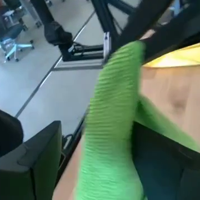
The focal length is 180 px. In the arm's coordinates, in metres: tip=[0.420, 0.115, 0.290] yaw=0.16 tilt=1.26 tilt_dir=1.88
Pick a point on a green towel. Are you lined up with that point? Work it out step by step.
Green towel: at (126, 72)
Going straight down, the gripper lands at: (97, 129)
Gap right in the image ~ 0.028 m
Gap up in the image ~ 0.008 m
Image right, in the arm's axes = (cos(yaw), sin(yaw)) = (cos(0.16), sin(0.16)) = (0.987, 0.159)
Image up, in the arm's axes = (-sin(yaw), cos(yaw)) = (-0.159, 0.987)
Move = gap right * image right + gap up * image up = 0.028 * (0.987, 0.159) + 0.008 * (-0.159, 0.987) = (0.026, 0.012) m
Goal = tip + move = (0.420, 0.115) + (0.026, 0.012) = (0.446, 0.127) m
Distance to move = sqrt(0.026**2 + 0.012**2) = 0.029 m
Lined up (within 0.02 m)? 0.029 >= 0.02, so no
